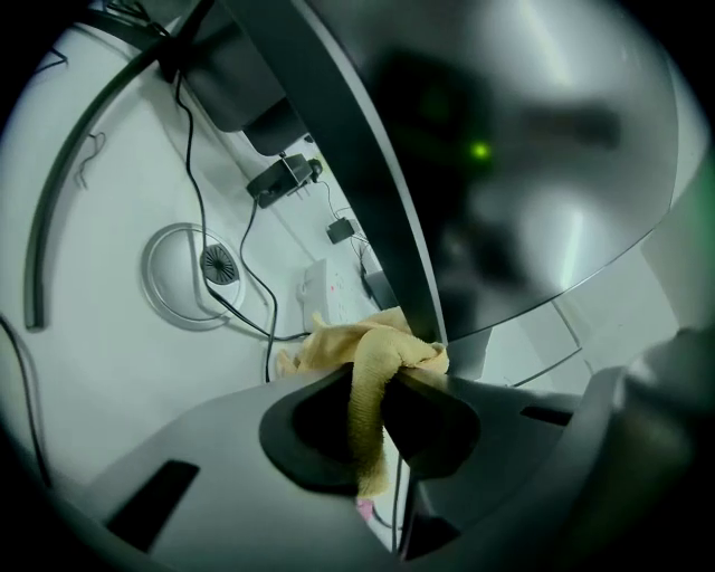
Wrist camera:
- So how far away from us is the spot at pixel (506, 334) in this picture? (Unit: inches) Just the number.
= 83.8
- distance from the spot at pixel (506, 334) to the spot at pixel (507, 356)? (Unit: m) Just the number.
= 0.366
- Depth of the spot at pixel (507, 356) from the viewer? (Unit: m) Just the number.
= 2.042
